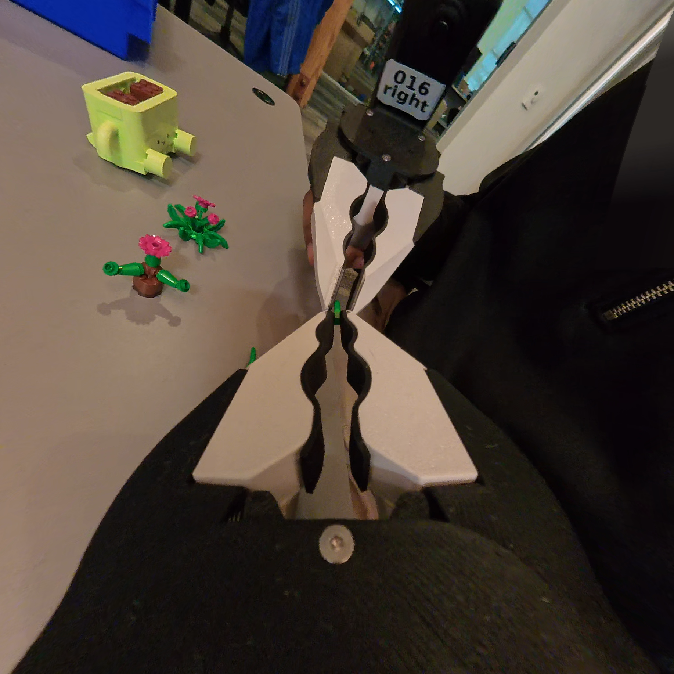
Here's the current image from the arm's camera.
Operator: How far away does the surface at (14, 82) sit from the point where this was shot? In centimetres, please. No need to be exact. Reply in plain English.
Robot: The camera sees the surface at (14, 82) at a depth of 21 cm.
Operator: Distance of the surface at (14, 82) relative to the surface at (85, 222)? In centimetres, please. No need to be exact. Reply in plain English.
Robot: Measured point to point, the surface at (85, 222) and the surface at (14, 82) are 13 cm apart.
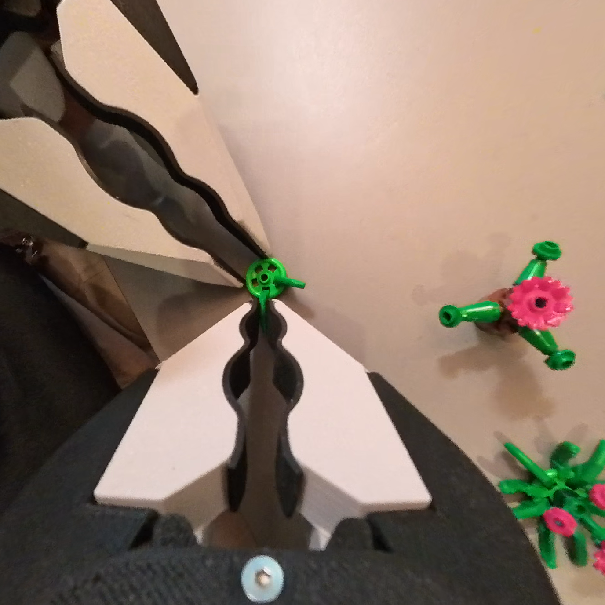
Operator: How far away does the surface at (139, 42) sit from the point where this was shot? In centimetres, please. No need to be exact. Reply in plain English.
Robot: The camera sees the surface at (139, 42) at a depth of 11 cm.
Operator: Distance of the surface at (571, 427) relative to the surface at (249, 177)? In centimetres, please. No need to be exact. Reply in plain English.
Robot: Measured point to point, the surface at (249, 177) and the surface at (571, 427) are 16 cm apart.
